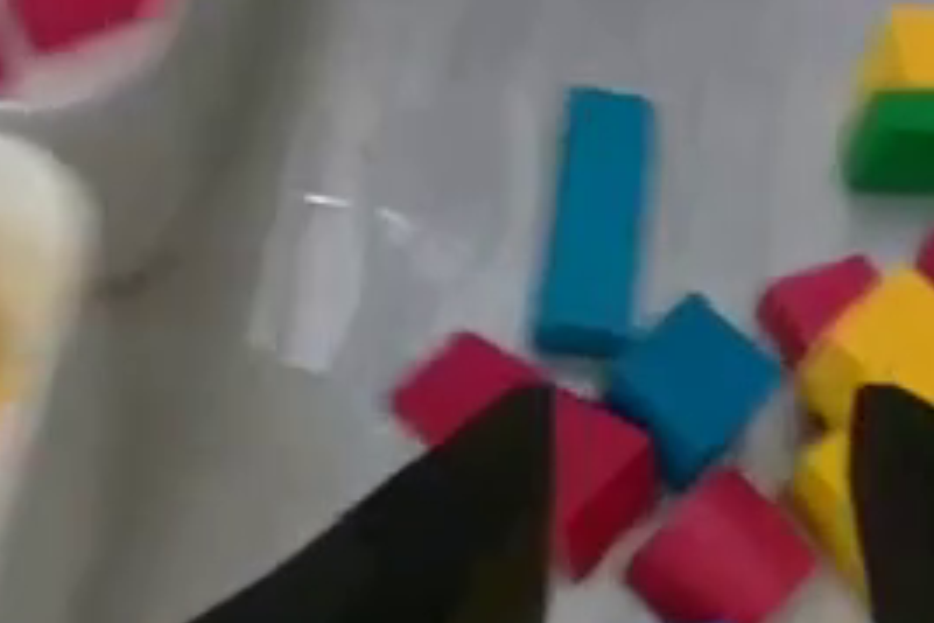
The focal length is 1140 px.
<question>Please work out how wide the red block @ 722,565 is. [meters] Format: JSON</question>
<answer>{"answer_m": 0.036}</answer>
